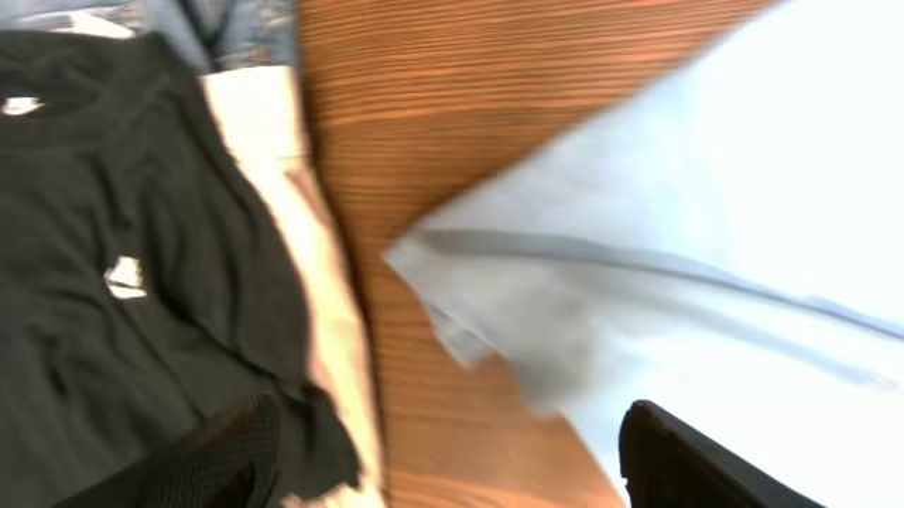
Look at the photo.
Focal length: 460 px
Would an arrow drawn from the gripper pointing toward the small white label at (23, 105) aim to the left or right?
left
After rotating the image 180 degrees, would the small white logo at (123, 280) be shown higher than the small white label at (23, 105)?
yes
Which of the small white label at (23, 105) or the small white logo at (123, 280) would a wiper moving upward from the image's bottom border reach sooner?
the small white logo
